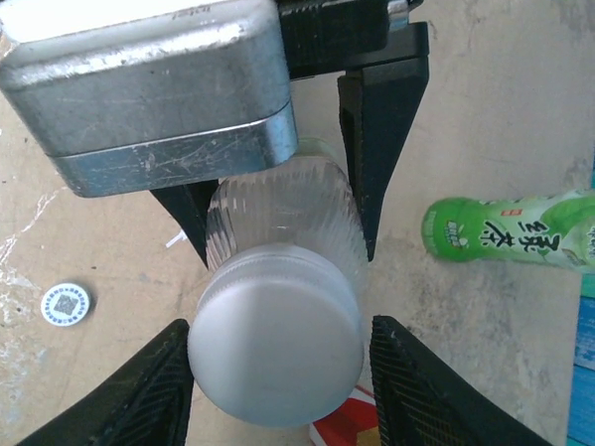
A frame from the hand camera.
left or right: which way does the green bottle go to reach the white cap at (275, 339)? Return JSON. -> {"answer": "left"}
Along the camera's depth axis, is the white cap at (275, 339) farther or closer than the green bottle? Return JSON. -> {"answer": "closer"}
